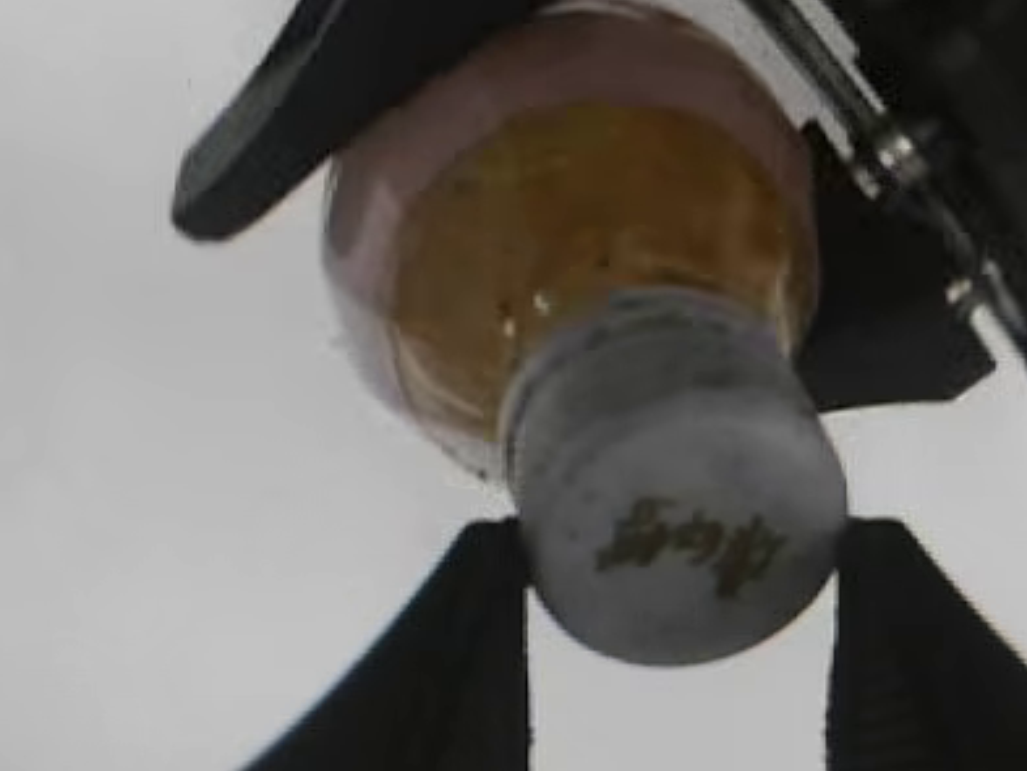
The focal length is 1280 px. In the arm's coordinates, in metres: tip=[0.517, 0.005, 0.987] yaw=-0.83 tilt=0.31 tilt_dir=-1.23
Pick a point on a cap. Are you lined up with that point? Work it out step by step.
Cap: at (680, 513)
Spot straight below the gripper: (686, 621)
Error right in the image ~ -0.001 m
Error up in the image ~ 0.018 m
Image right, in the arm's axes = (cos(yaw), sin(yaw)) = (cos(-0.83), sin(-0.83)) = (0.675, -0.738)
Image up, in the arm's axes = (-sin(yaw), cos(yaw)) = (0.738, 0.675)
Move = error right * image right + error up * image up = -0.001 * (0.675, -0.738) + 0.018 * (0.738, 0.675) = (0.013, 0.013) m
Target = tip + move = (0.517, 0.005) + (0.013, 0.013) = (0.530, 0.018) m
Length of the move = sqrt(0.013**2 + 0.013**2) = 0.018 m
Lined up (within 0.02 m)? 0.018 < 0.02, so yes
